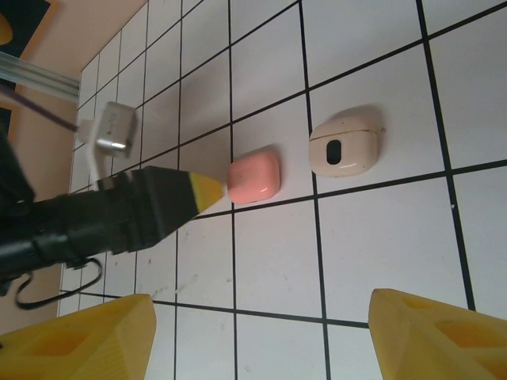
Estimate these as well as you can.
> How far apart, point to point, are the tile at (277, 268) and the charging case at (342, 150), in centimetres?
About 12 cm.
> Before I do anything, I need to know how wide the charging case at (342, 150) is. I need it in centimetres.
5 cm or so.
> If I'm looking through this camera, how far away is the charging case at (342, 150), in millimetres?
Maybe 230 mm.
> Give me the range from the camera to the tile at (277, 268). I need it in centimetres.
28 cm or so.
